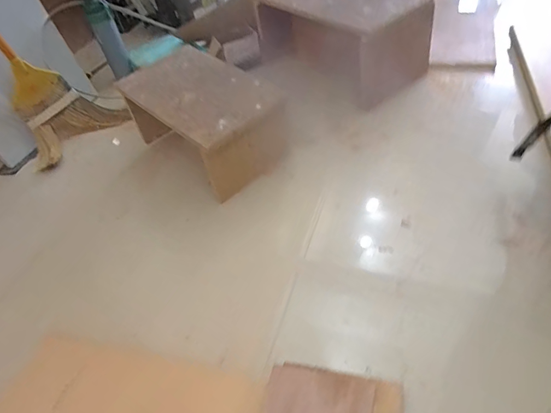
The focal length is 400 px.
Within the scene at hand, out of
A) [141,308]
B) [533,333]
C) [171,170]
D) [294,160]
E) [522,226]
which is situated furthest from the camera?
[171,170]

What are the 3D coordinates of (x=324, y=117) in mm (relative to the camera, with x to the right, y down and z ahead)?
(124, -223, 1012)

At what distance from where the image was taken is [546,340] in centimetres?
61.2

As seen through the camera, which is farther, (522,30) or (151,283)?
(522,30)

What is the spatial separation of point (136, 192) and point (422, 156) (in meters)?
0.721

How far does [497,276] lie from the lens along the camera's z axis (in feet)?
2.307

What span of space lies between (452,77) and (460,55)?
115mm

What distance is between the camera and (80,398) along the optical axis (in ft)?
2.250

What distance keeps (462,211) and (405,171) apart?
148 millimetres

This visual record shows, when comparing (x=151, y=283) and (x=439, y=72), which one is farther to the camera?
(x=439, y=72)

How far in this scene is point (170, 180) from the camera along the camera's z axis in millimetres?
1118

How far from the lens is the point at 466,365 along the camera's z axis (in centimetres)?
61.0

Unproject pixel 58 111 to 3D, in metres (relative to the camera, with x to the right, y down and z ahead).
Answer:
(-0.626, -0.274, 1.154)

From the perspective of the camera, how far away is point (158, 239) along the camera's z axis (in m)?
0.912

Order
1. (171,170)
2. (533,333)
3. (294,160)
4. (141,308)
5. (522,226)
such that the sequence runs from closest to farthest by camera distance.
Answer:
(533,333), (522,226), (141,308), (294,160), (171,170)

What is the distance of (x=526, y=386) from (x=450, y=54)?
92.7 cm

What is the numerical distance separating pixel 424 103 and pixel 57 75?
1003mm

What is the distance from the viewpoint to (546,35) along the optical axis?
1.084 m

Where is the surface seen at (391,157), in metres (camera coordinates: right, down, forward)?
(0.264, -0.111, 0.919)

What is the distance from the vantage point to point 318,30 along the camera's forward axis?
3.350 feet

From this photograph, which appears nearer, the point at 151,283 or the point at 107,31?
the point at 151,283

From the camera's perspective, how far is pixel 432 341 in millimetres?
642

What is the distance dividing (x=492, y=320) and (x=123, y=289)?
72.3cm
